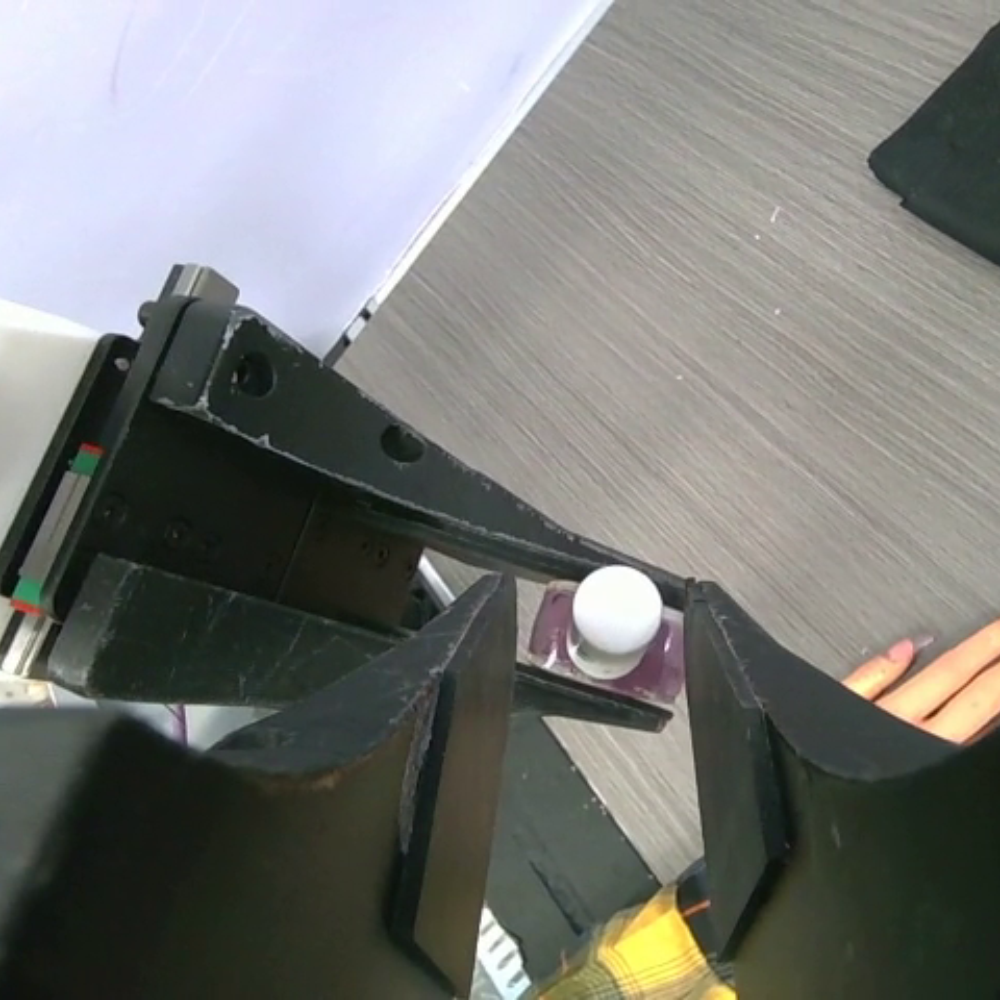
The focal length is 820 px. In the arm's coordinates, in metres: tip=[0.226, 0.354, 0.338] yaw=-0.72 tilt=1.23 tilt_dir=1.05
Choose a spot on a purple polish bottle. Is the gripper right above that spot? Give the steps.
Purple polish bottle: at (603, 630)
Going straight down, the gripper lands at: (903, 697)
Gap right in the image: about 0.007 m (measured in the arm's xy plane; from this camera angle, the point appears left of the landing spot)
Gap up in the image: about -0.008 m (measured in the arm's xy plane; from this camera angle, the point appears above the landing spot)
Image right, in the arm's axes = (cos(yaw), sin(yaw)) = (cos(-0.72), sin(-0.72)) = (0.752, -0.659)
Image up, in the arm's axes = (-sin(yaw), cos(yaw)) = (0.659, 0.752)
Move = gap right * image right + gap up * image up = 0.007 * (0.752, -0.659) + (-0.008) * (0.659, 0.752) = (0.000, -0.011) m
New position = tip + move = (0.226, 0.354) + (0.000, -0.011) = (0.226, 0.343) m
Distance to move = sqrt(0.000^2 + (-0.011)^2) = 0.011 m
Lined up (within 0.02 m)? 0.011 < 0.02, so yes
